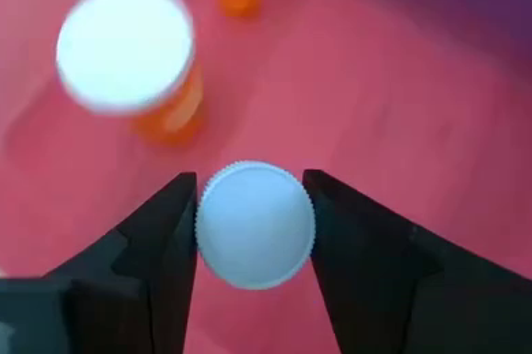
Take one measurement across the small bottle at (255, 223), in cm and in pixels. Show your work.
Actual size ≈ 2.6 cm
Edges: (255, 161), (255, 289)
Size in pixels = 289 - 161 = 128 px
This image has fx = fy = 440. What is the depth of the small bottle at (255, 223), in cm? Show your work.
Distance = focal length × actual size / size in pixels = 440 × 2.6 / 128 = 8.9 cm
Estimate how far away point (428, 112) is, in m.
0.196
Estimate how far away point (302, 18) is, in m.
0.217
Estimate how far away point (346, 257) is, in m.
0.079
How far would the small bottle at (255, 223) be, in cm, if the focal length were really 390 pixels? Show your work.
Distance = focal length × actual size / size in pixels = 390 × 2.6 / 128 = 7.9 cm
